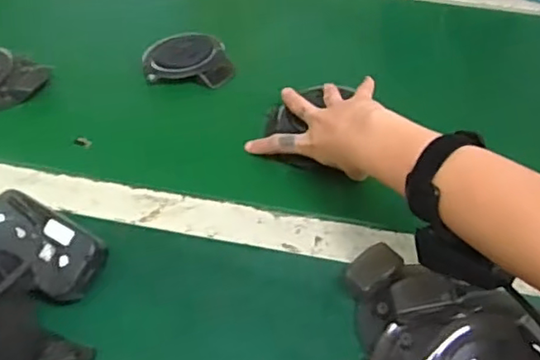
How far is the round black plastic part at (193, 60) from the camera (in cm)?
67.9
